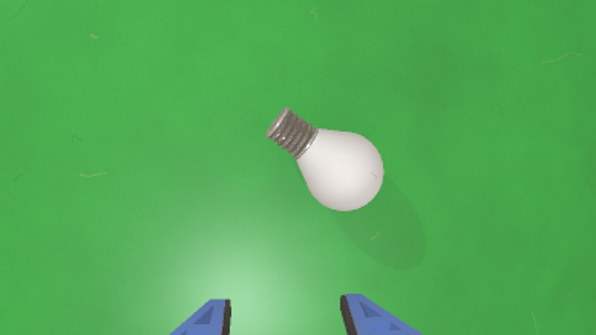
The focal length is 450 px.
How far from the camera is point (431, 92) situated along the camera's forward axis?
161mm

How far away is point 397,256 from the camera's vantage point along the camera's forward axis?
0.532 feet

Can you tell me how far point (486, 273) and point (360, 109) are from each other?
0.283ft

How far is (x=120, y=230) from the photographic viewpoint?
14.1 cm

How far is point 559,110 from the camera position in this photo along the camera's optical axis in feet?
0.576

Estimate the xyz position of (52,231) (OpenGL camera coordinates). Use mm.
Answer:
(-83, -21, -136)

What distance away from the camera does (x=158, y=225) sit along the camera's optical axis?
143 mm

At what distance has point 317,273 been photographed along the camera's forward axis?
15.6cm

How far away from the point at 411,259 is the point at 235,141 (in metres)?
0.079

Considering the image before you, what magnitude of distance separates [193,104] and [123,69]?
0.088ft

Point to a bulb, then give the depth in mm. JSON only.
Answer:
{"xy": [330, 161], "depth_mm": 131}

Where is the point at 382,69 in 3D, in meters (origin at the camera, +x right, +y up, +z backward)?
(0.030, 0.035, -0.157)

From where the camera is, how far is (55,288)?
0.137 m

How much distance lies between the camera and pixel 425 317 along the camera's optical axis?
0.547 feet

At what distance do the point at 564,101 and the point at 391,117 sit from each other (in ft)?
0.291
